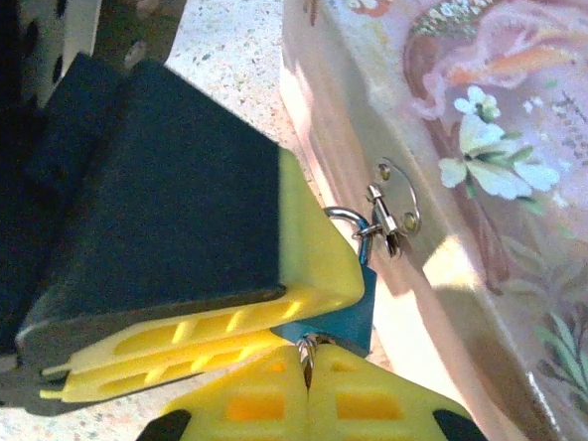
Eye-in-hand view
Checking: how far is the bluish padlock at <349, 317> from my camera right now?
a: 5.3 in
b: 3.8 in
b: 3.8 in
Am I right that the clasp at <386, 220> is closer to the camera than the surface at <42, 2>, or not?
a: No
b: Yes
a: No
Estimate depth: the thin metal key at <305, 352>.
a: 2.0 in
b: 3.4 in
b: 3.4 in
Find the real distance, not the image one, between the thin metal key at <305, 352> and the clasp at <386, 220>.
a: 3.6 in
b: 1.7 in
c: 16.4 in
d: 7.7 in
b: 1.7 in
Could you estimate how far the surface at <369, 378> is from the camera?
a: 6.5 in
b: 4.3 in
c: 2.9 in
c: 2.9 in
For this image, determine the depth of the surface at <21, 367>.
a: 6.8 in
b: 11.7 in
c: 3.9 in
d: 2.3 in
d: 2.3 in
How far off is the bluish padlock at <349, 317> from the surface at <42, 2>?
a: 3.4 in
b: 1.7 in
a: 3.4 in
camera distance: the surface at <330, 62> less than the surface at <178, 207>?
a: No
b: Yes
a: No
